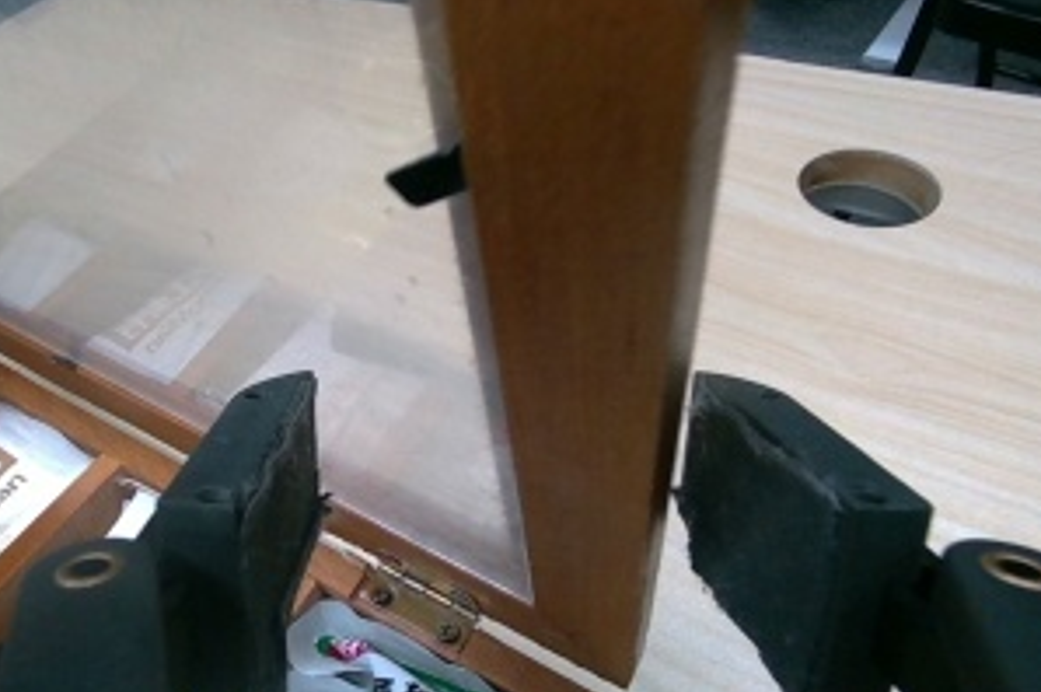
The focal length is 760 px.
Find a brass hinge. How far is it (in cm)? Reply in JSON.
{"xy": [427, 609], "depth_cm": 15.1}
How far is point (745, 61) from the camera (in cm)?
36.0
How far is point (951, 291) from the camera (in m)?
0.252
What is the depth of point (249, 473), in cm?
7.4
